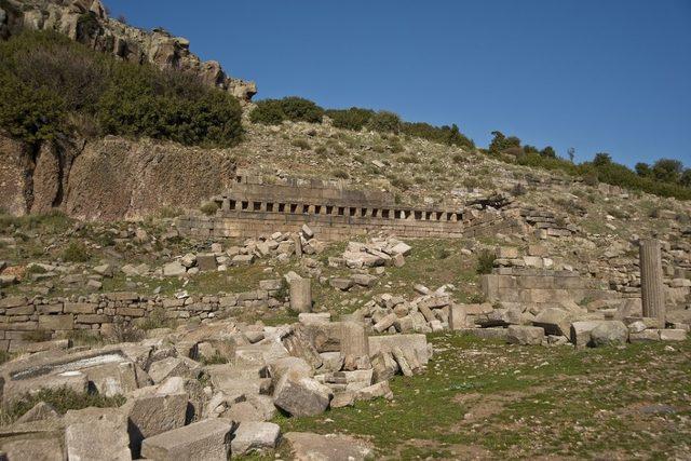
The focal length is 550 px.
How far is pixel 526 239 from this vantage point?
22.8m

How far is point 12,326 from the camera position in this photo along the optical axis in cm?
1438

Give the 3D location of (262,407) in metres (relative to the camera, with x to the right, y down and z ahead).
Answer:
(-1.13, 2.43, 7.54)

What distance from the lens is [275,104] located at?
4078 cm

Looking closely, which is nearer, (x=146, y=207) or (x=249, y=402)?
(x=249, y=402)

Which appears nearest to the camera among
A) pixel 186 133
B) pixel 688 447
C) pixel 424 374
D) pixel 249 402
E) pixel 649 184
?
pixel 688 447

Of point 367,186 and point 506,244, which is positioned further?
point 367,186

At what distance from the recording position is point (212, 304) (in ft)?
52.6

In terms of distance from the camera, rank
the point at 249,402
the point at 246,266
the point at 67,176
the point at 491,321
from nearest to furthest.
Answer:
the point at 249,402
the point at 491,321
the point at 246,266
the point at 67,176

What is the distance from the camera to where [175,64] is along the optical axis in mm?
40625

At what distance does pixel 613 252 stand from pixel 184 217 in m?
17.8

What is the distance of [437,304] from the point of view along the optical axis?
15.9 meters

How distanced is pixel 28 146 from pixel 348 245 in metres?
14.5

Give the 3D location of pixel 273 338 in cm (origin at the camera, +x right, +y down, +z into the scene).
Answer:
(-136, 204, 1039)

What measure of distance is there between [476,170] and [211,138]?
57.3ft

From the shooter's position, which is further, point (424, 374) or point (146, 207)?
point (146, 207)

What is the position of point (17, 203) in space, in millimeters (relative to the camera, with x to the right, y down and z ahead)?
(-13583, -1119, 22781)

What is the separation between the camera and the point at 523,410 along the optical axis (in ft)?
24.5

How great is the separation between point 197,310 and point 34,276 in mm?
5302

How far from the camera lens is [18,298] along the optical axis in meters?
14.7

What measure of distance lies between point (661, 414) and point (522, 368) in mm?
3372

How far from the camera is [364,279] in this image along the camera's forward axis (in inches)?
698

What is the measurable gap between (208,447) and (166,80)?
3081 centimetres
